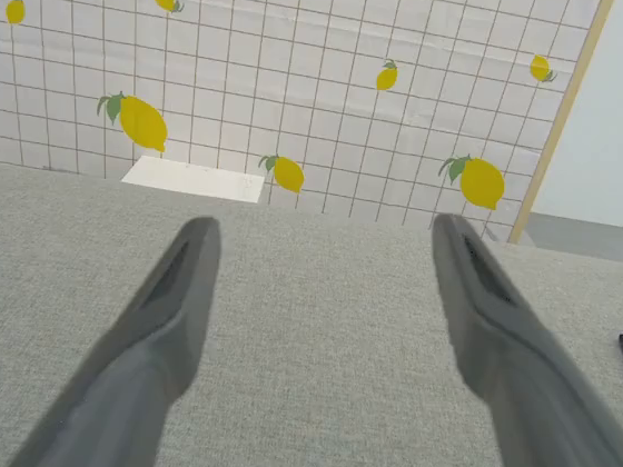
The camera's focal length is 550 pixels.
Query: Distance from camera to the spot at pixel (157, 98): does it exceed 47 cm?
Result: Yes.
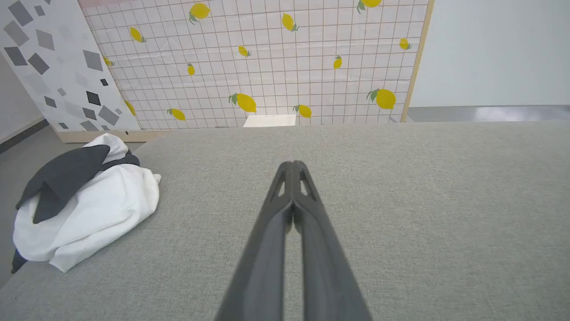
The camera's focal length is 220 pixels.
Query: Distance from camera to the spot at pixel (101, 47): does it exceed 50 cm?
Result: Yes.
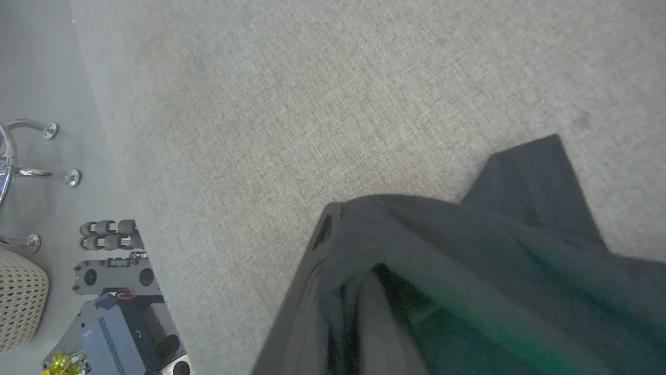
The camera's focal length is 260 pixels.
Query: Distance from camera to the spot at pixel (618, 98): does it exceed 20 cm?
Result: No.
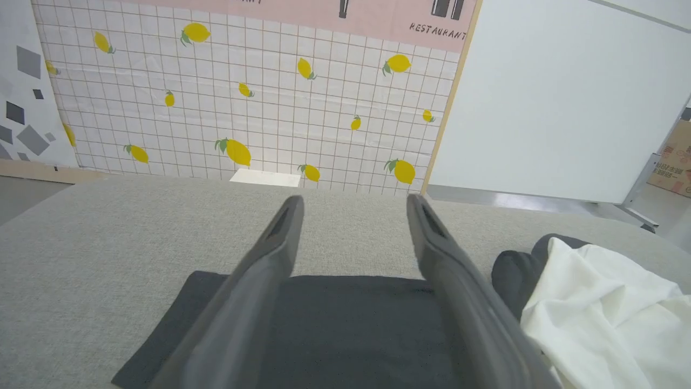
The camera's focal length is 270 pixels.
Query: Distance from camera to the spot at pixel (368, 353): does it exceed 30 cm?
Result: No.
